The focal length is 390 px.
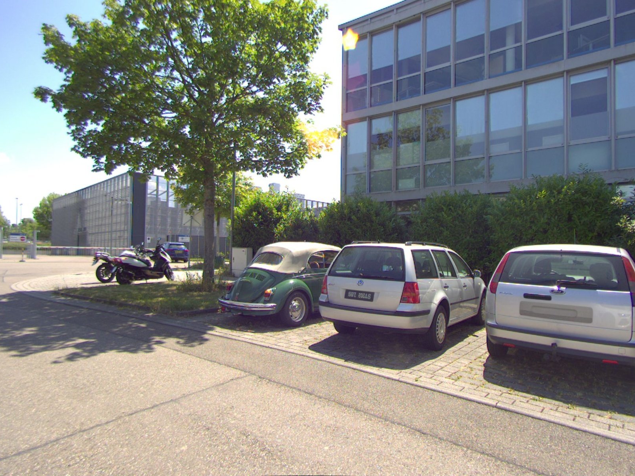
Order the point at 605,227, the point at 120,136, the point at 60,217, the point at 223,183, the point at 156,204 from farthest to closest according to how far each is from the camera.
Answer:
the point at 60,217, the point at 156,204, the point at 223,183, the point at 120,136, the point at 605,227

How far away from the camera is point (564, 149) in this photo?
12.9m

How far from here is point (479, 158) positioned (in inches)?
568

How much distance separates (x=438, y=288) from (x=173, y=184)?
18.0 metres

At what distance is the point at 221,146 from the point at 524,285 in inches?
289

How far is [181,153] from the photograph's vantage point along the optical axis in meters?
9.71

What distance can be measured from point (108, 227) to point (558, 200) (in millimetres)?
47531

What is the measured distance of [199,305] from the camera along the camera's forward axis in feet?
25.7

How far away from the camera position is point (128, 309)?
25.6 feet

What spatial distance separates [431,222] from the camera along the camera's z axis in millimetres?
11697

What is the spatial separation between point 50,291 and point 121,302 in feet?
9.77

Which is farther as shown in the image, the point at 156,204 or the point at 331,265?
the point at 156,204

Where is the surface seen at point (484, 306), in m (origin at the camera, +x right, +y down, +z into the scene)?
(2.05, 0.81, 4.83)

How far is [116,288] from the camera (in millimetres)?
9705

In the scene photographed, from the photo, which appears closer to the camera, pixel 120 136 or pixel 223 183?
pixel 120 136

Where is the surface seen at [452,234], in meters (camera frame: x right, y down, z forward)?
(3.86, -0.09, 11.24)

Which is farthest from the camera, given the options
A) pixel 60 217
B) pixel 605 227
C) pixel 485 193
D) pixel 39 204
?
pixel 39 204

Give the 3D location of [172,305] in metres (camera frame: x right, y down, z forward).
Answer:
(-2.80, 1.25, 7.49)

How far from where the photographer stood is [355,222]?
12.5 metres

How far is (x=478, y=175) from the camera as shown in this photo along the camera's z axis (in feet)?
47.3

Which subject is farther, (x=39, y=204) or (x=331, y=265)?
(x=39, y=204)

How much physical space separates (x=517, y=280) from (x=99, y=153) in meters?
9.38

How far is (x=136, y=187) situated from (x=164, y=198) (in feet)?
10.9
